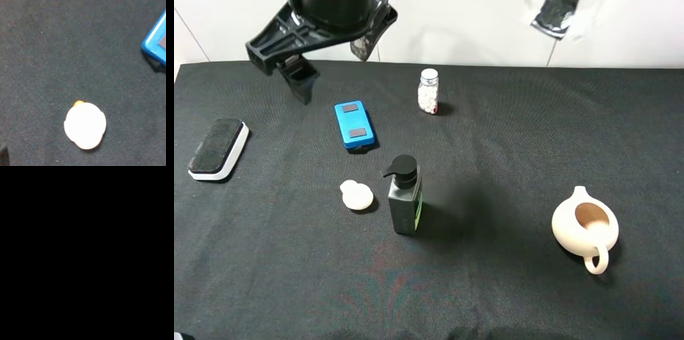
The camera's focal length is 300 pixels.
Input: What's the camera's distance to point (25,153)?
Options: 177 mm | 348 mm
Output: 348 mm
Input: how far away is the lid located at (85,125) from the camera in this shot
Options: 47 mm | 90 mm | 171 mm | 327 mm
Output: 327 mm
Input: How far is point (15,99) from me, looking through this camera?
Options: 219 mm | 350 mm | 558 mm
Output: 350 mm
